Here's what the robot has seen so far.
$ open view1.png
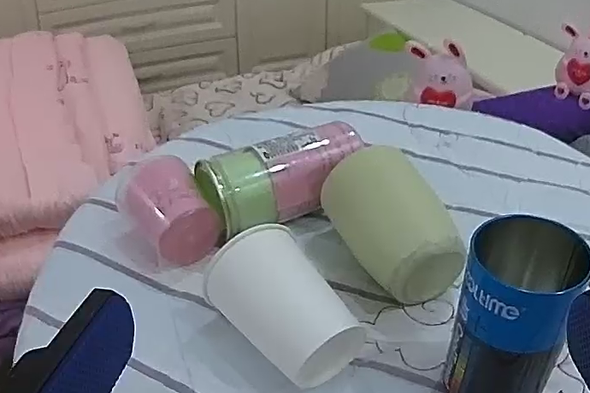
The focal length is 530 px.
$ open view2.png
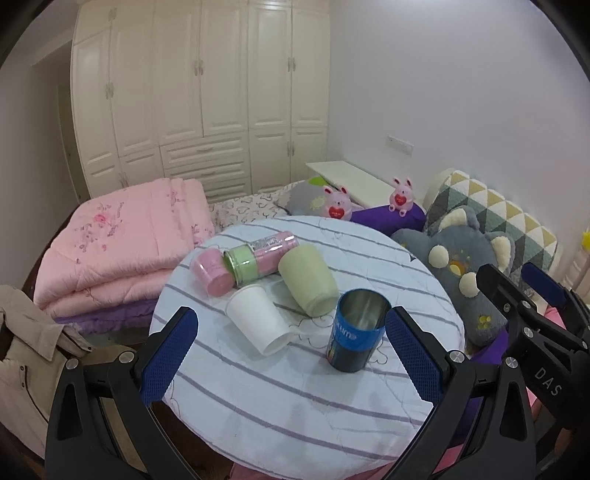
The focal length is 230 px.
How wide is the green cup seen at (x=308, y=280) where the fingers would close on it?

roughly 2.9 inches

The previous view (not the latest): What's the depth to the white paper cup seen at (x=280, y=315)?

roughly 11.2 inches

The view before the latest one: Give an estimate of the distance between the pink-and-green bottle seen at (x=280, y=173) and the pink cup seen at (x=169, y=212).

roughly 3.5 inches

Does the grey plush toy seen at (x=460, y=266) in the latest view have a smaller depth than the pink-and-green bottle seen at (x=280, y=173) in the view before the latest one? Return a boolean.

false

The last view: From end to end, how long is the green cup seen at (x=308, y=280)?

roughly 4.8 inches

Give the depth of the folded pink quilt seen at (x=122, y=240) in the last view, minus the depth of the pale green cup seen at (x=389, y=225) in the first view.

16.7 inches

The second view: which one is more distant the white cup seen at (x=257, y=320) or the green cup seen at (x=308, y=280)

the green cup

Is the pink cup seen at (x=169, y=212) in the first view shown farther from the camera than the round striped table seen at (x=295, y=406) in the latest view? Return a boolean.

true

